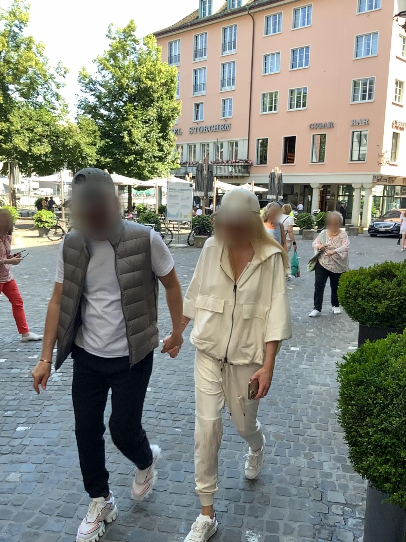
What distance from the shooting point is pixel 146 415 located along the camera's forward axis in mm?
3404

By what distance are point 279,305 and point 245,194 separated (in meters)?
0.53

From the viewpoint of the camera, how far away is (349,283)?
4.05 metres

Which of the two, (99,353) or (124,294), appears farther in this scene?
(99,353)

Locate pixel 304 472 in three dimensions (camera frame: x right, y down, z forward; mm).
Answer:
(607, 1221, 2730)

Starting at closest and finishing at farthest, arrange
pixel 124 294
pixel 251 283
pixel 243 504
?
pixel 124 294, pixel 251 283, pixel 243 504

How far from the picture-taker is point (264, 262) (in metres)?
2.12

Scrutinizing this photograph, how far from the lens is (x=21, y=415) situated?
11.3 ft

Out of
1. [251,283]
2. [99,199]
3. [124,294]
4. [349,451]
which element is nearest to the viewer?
[349,451]

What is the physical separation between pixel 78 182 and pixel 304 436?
2362 millimetres

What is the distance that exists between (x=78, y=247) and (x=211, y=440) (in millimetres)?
1104

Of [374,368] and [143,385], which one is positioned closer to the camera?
[374,368]

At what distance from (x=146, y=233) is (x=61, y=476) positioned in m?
1.64

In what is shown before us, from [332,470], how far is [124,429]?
4.51 feet

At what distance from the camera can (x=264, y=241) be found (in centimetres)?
215

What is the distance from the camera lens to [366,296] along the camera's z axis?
12.7ft

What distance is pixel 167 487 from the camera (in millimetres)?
2553

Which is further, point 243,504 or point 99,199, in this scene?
point 243,504

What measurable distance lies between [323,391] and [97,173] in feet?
9.62

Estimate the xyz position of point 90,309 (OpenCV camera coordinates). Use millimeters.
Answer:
(-518, 182, 2076)

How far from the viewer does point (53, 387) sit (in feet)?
13.1

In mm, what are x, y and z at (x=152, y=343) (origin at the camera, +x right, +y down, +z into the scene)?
(-240, 342, 2105)

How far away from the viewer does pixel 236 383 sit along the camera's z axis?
2193 mm
